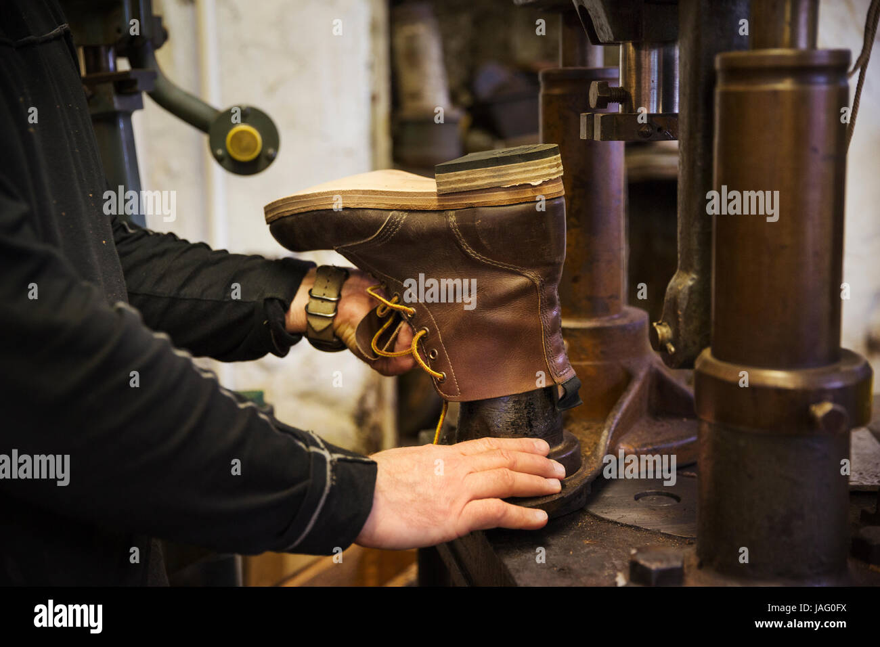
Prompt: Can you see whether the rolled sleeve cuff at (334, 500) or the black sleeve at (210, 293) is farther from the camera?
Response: the black sleeve

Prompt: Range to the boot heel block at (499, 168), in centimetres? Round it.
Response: around 131 centimetres

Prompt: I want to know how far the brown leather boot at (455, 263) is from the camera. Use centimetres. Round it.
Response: around 136 centimetres

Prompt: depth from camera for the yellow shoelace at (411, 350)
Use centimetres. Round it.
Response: around 142 centimetres

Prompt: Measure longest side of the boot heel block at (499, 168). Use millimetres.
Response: around 122 millimetres

